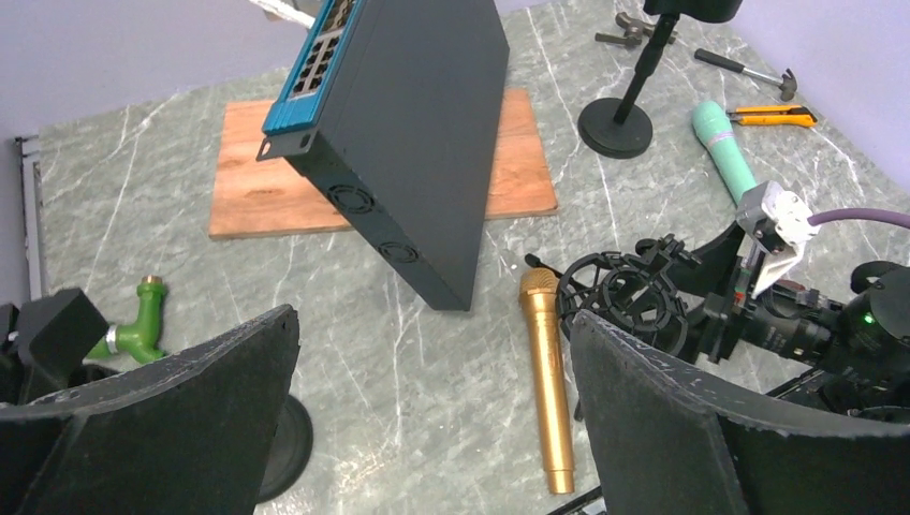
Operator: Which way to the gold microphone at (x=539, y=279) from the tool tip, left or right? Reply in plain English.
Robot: I'd say right.
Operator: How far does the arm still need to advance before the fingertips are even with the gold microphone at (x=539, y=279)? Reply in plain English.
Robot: 23.1 centimeters in the pointing direction.
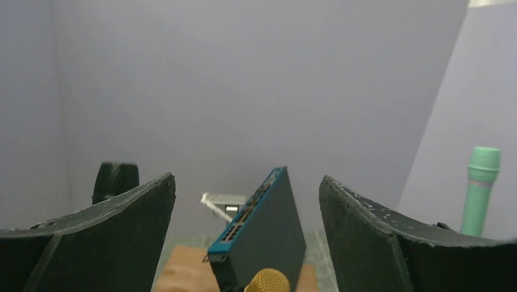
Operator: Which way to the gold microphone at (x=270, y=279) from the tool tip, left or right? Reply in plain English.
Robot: I'd say right.
